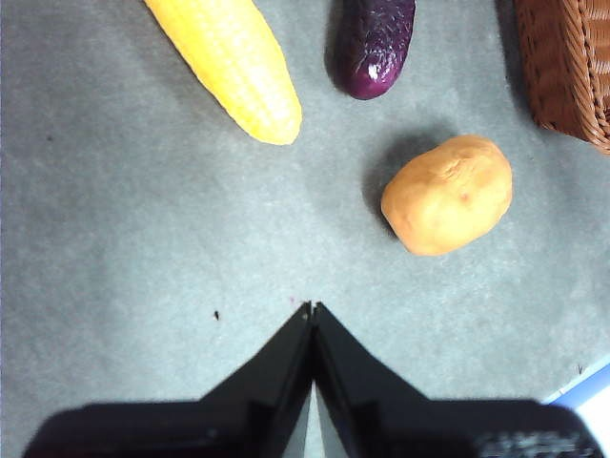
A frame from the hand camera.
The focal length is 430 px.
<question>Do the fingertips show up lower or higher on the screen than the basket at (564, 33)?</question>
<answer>The fingertips are lower in the picture.</answer>
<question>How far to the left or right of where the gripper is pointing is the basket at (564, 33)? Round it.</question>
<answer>17 centimetres to the right, approximately.</answer>
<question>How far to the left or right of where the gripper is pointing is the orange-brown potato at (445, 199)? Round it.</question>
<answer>7 centimetres to the right, approximately.</answer>
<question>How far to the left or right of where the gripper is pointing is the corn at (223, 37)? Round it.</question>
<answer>4 centimetres to the left, approximately.</answer>
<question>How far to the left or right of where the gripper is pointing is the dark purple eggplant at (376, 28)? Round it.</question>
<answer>3 centimetres to the right, approximately.</answer>
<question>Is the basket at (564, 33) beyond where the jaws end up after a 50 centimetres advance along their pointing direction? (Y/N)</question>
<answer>N.</answer>
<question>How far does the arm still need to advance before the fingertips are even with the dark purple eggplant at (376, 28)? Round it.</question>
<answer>15 centimetres more.</answer>
